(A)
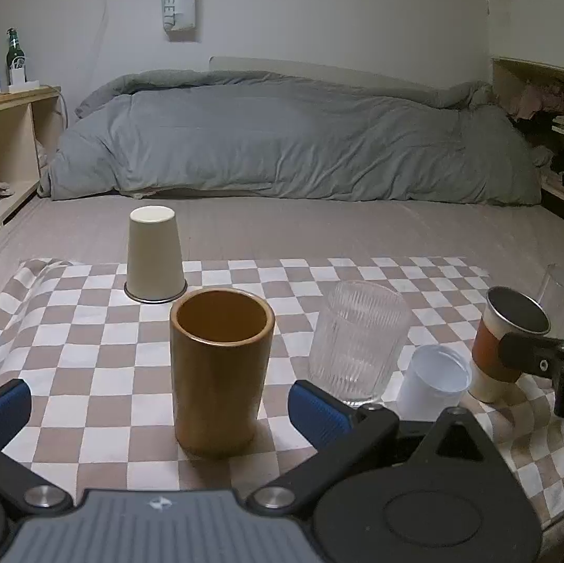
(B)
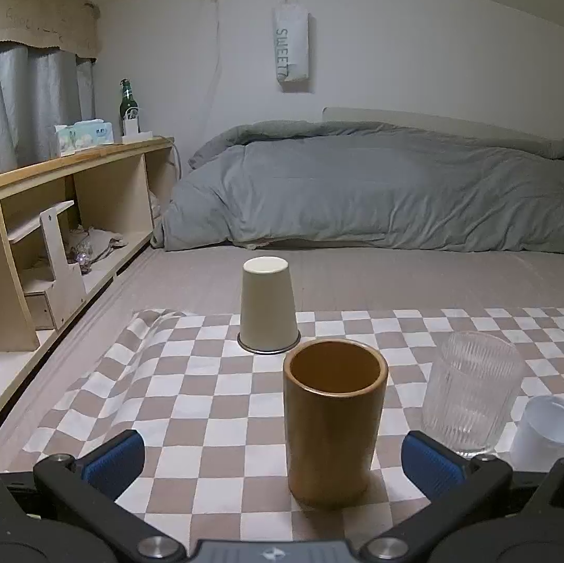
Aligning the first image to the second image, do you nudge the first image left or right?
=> right
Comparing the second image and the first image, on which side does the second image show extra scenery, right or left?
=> left
